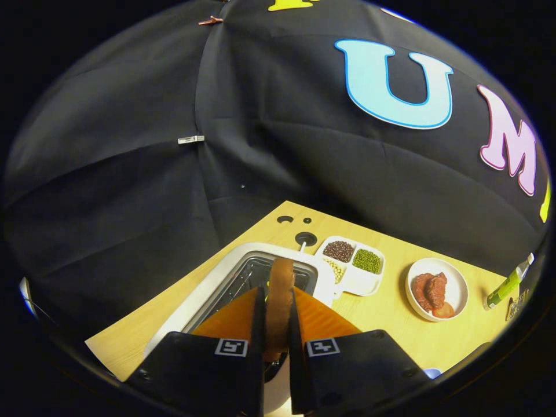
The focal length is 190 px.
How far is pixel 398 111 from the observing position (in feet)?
1.11

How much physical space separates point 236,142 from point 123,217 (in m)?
0.47

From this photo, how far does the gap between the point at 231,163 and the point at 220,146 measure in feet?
0.28

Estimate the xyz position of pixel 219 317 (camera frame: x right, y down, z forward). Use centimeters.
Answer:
(-3.5, 7.2, 9.0)

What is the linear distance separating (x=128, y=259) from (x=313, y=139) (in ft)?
2.32

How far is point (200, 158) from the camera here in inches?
24.70

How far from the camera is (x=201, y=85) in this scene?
1.578 ft

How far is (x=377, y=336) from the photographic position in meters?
0.06

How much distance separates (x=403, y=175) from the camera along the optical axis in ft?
1.36

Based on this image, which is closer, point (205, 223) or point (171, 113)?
point (171, 113)

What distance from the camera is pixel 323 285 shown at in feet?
0.50

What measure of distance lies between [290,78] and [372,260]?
600 millimetres

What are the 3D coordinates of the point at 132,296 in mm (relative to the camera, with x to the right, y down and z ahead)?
(-518, 349, 448)

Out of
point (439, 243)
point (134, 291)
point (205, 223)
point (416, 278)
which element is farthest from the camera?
point (205, 223)

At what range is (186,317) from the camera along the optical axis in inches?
4.56

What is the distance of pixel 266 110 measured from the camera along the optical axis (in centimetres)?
53.0

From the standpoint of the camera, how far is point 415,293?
0.27 metres

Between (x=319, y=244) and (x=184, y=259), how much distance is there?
1.692ft

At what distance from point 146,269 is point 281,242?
484mm

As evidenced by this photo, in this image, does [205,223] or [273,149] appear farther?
[205,223]

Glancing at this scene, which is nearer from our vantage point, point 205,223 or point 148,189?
point 148,189

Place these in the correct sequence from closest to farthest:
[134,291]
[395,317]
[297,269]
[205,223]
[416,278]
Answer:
[297,269]
[395,317]
[416,278]
[134,291]
[205,223]

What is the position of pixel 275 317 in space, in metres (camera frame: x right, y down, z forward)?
(-0.002, 0.071, 0.092)
